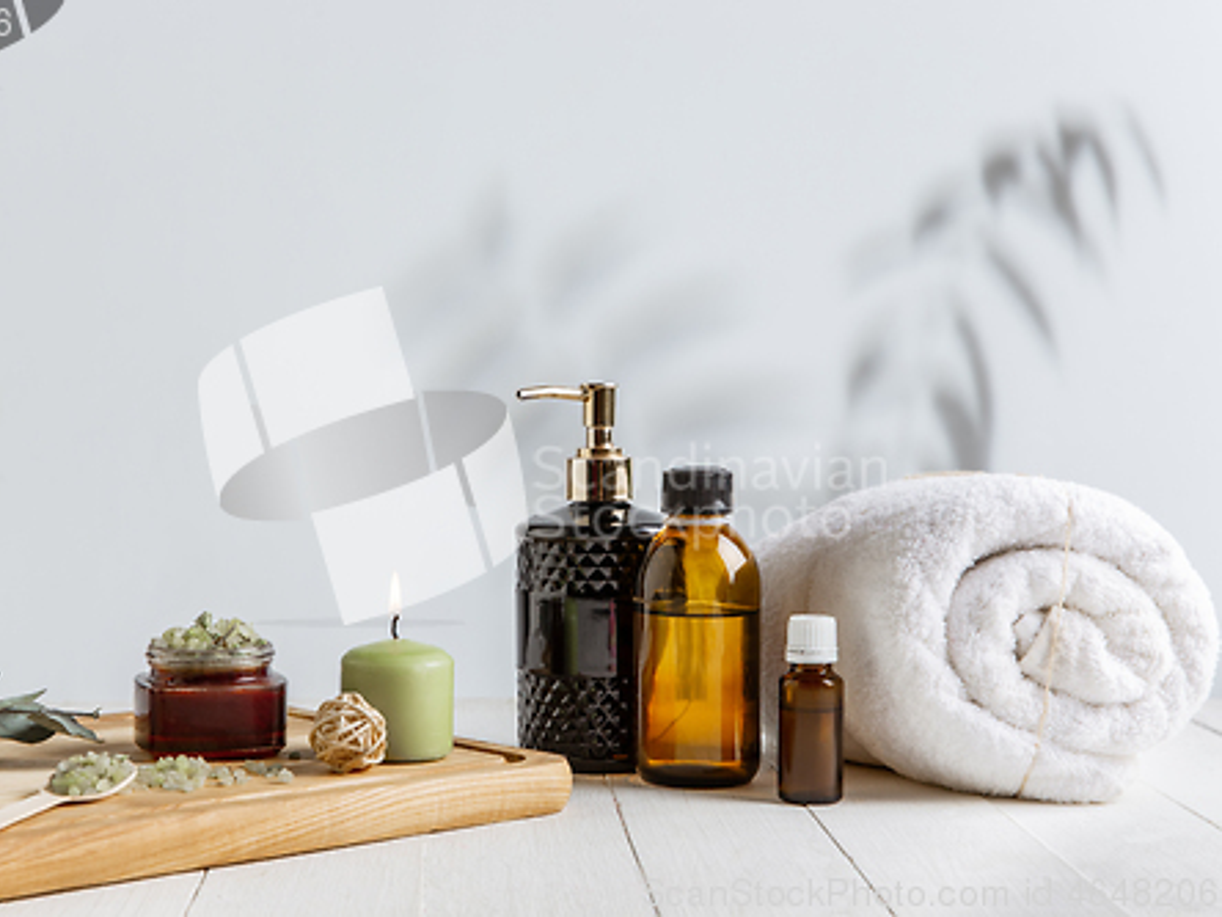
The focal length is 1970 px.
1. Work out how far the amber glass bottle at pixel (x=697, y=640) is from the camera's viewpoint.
It's about 35.7 inches away.
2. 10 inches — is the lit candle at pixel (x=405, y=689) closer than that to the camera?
Nope.
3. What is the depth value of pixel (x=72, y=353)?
Looks like 44.4 inches.
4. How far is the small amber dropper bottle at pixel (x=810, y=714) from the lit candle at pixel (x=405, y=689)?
Just about 7.1 inches.
